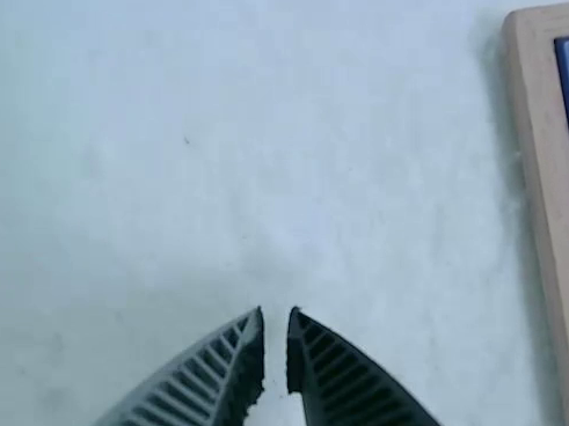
**Question:** quick q: the spot at pixel (456,178) farther from cam than the spot at pixel (318,325)? Reply YES or NO.
**Answer:** YES.

**Question:** Estimate the camera's range to the spot at pixel (407,168). Use millimetres. Tell me briefly.
**Answer:** 148 mm.

**Question:** What's the depth of the spot at pixel (403,322) in this frame (millimetres)? Tell me briefly.
**Answer:** 143 mm from the camera.

**Question:** How far from the spot at pixel (456,178) is the spot at pixel (319,149) (millimetres)? Answer in a sentence.
**Answer:** They're about 39 mm apart.

**Question:** Say how far the spot at pixel (517,87) is from the spot at pixel (403,322). Use millimetres. Tell me briefly.
**Answer:** 71 mm or so.

**Question:** So how far away from us is the spot at pixel (106,35) in this picture (millimetres)? Tell me briefly.
**Answer:** Estimated at 157 mm.

**Question:** For this image, determine the depth of the spot at pixel (517,87). Use millimetres. Answer in a sentence.
**Answer:** I'd say 142 mm.

**Question:** How far are the spot at pixel (318,325) and the spot at pixel (106,35) from each other (millimetres)? Tell me briefly.
**Answer:** Looks like 106 mm.

